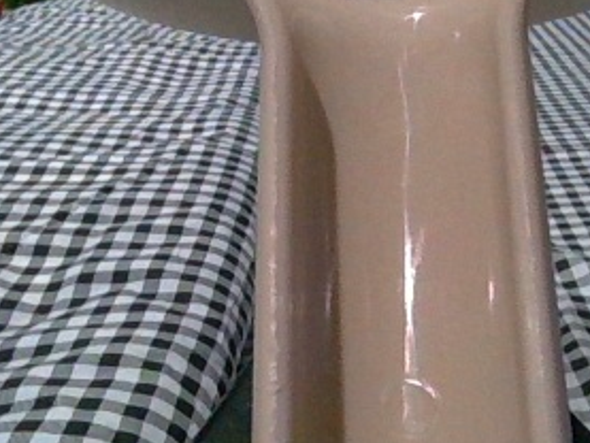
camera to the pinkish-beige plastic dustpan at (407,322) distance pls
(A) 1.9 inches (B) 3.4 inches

B

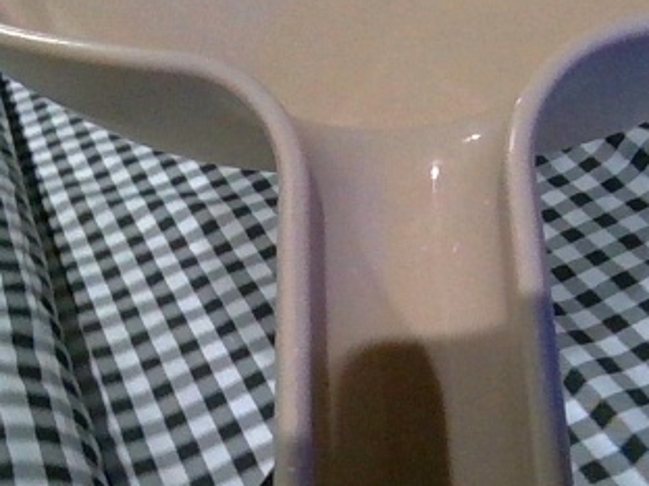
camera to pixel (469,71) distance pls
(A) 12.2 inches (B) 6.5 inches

B

